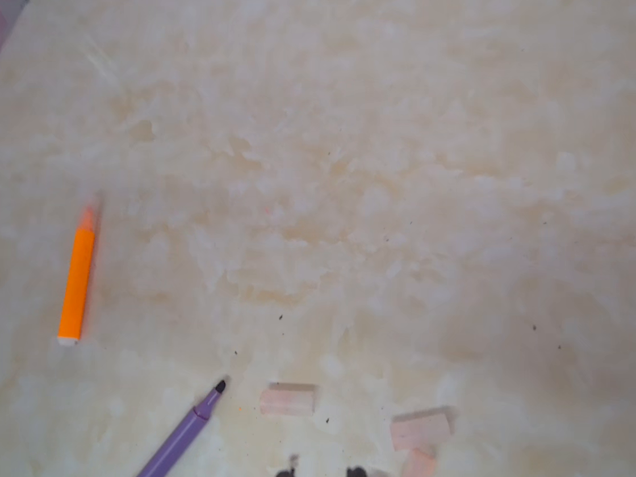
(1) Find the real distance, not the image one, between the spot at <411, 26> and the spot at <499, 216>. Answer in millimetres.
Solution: 192
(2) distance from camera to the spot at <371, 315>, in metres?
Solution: 0.270
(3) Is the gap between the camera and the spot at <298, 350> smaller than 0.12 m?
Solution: no
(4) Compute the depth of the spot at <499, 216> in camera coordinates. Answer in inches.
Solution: 10.9
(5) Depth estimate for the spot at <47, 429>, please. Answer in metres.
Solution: 0.292
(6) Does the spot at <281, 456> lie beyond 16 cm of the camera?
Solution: yes
